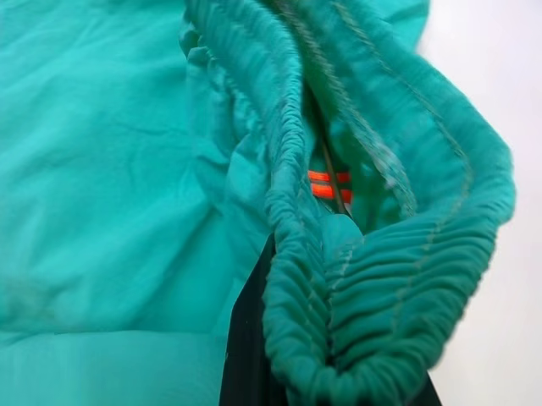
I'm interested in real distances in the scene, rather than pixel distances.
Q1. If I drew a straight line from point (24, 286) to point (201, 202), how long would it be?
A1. about 78 mm

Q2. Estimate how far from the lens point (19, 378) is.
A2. about 126 mm

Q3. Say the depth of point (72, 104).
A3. about 166 mm

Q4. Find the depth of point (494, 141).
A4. about 75 mm

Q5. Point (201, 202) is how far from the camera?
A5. about 149 mm

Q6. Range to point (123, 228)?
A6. about 147 mm

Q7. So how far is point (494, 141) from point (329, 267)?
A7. about 49 mm

